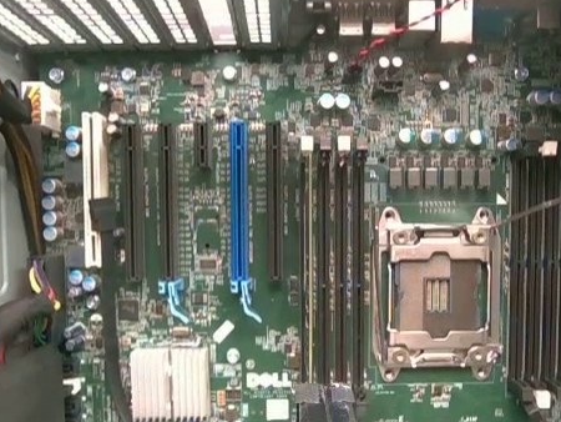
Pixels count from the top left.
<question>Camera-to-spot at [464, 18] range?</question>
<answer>26.4 centimeters</answer>
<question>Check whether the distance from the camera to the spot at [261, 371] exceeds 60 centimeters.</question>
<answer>No</answer>
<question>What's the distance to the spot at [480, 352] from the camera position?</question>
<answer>28.1 centimeters</answer>
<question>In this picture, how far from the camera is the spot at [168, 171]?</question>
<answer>28.6 centimeters</answer>
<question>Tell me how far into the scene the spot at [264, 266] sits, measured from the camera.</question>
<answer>28.9 centimeters</answer>
